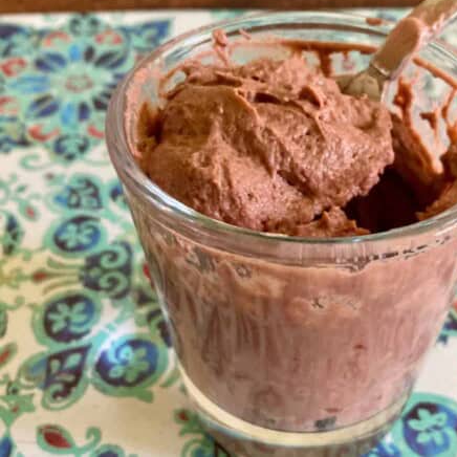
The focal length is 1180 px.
<question>How much distance separates the camera from the whipped chocolate dessert at (x=306, y=190)?</question>
<answer>9.5 inches</answer>
